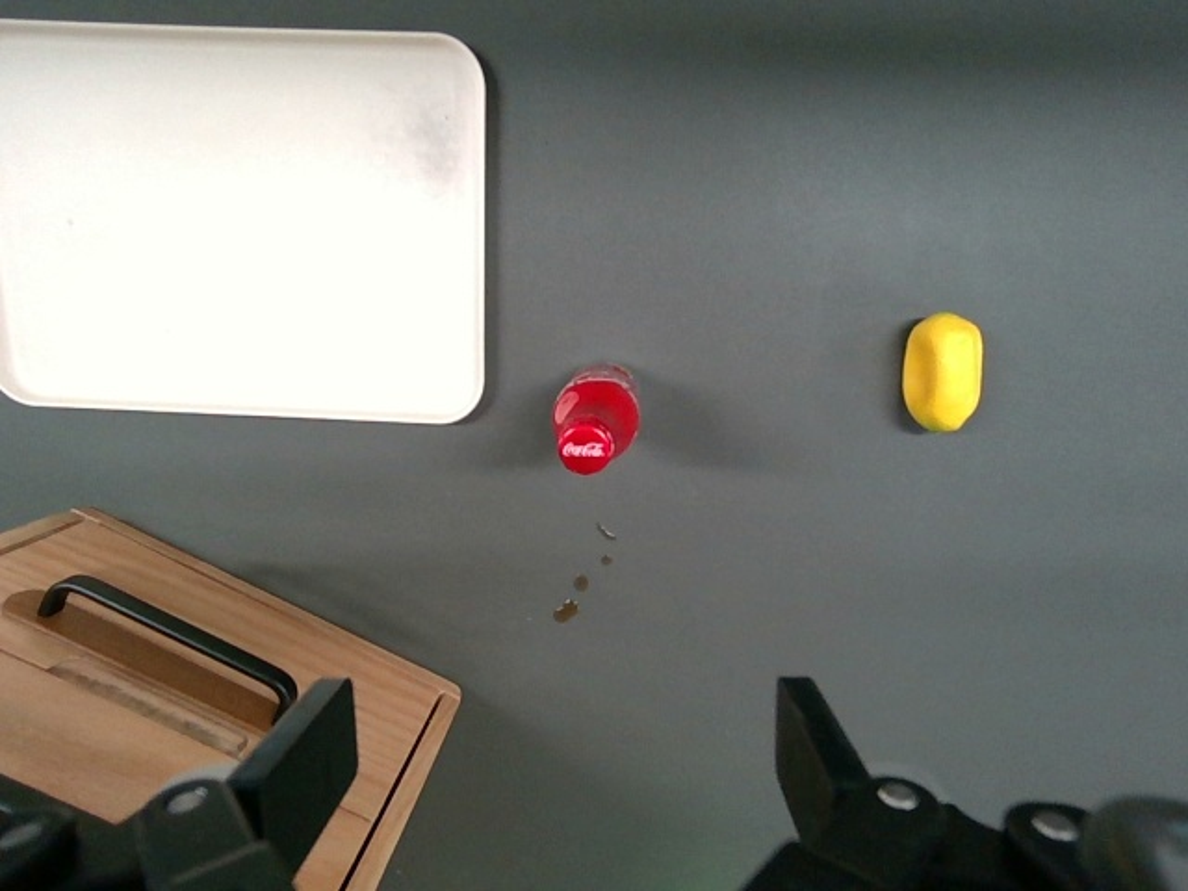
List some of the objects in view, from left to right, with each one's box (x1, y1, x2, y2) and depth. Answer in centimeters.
white tray: [0, 20, 484, 423]; 51.9 cm
wooden box: [0, 509, 460, 891]; 40.4 cm
red Coca-Cola bottle: [553, 364, 640, 475]; 36.6 cm
yellow block: [902, 312, 984, 433]; 48.0 cm

